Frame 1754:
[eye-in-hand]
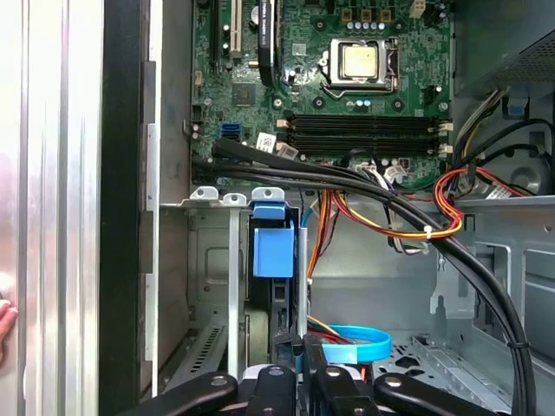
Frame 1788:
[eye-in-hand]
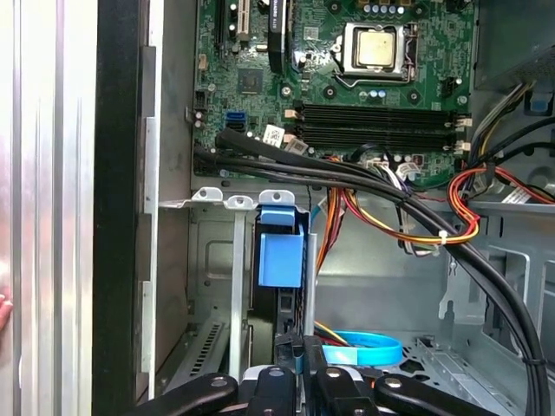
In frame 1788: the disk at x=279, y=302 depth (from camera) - 17.5cm
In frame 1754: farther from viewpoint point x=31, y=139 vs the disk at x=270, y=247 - point x=31, y=139
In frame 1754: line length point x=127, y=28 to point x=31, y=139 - 24.7cm
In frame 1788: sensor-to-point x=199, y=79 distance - 30.3cm
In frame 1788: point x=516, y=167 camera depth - 31.8cm
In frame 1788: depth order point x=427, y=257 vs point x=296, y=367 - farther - point x=427, y=257
